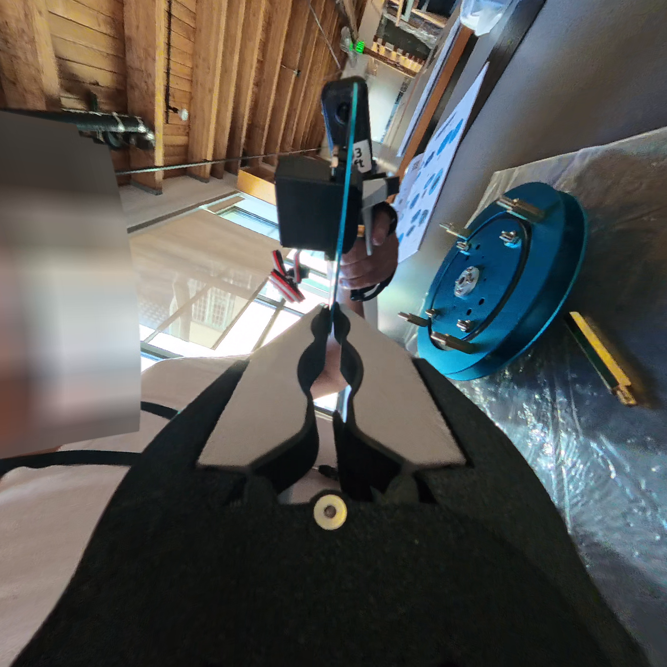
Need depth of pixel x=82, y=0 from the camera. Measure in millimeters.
2251 millimeters
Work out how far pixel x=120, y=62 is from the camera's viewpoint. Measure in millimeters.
2751 millimeters
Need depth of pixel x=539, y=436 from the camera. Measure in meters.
0.121 meters
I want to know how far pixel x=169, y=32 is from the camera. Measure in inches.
123.7 inches
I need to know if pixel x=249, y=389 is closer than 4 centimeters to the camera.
no
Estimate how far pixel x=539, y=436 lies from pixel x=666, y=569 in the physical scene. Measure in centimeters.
5.0 centimeters
